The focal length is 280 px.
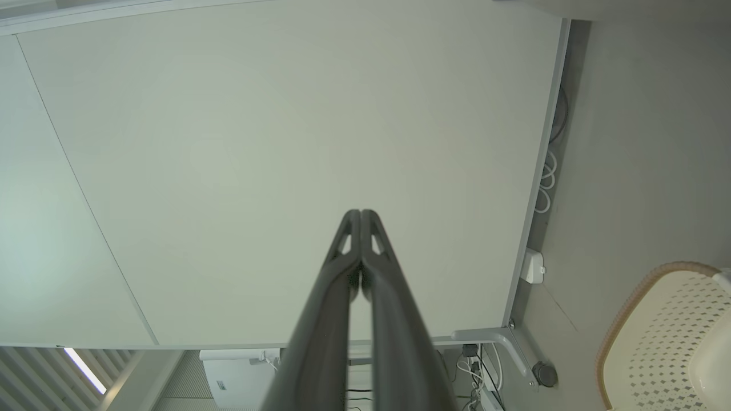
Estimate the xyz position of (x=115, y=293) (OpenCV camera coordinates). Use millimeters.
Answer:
(-758, 276, 831)

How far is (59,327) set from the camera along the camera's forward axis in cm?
89.5

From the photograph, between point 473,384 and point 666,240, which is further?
point 473,384

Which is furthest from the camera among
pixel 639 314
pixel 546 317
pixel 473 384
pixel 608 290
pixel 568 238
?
pixel 473 384

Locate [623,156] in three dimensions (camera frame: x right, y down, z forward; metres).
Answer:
(0.505, -0.092, 0.522)

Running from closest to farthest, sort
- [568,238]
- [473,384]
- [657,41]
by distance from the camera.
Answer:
1. [657,41]
2. [568,238]
3. [473,384]

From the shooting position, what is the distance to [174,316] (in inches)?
34.16

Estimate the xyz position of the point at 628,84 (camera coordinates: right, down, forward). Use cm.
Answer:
(49.8, -22.4, 49.8)

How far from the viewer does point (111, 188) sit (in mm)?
678

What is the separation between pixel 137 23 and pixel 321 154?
1.461 ft

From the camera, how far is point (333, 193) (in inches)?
27.56

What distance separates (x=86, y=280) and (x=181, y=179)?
50.5cm

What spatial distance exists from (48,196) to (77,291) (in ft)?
1.09

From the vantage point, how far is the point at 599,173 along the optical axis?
1.915ft

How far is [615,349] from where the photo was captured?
39.6 cm

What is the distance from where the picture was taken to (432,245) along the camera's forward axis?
77.2 centimetres

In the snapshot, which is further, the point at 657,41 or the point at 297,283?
the point at 297,283

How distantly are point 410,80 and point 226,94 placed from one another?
395 millimetres

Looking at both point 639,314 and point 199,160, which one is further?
point 199,160

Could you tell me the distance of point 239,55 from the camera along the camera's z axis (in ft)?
1.86

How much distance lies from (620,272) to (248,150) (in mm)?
834

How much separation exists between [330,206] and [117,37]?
56.7 centimetres

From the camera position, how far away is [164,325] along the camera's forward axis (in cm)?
88.4
